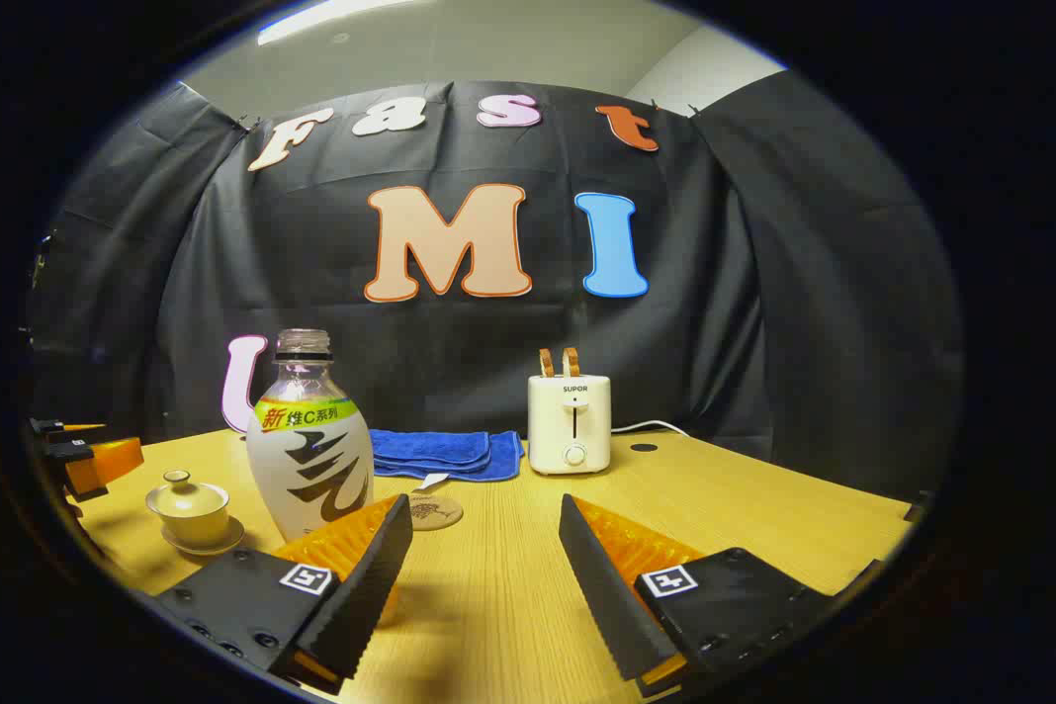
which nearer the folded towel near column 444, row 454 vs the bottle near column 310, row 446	bottle
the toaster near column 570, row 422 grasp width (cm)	11.6
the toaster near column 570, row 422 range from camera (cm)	41.4
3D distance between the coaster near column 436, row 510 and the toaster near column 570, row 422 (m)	0.217
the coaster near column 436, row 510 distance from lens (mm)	317
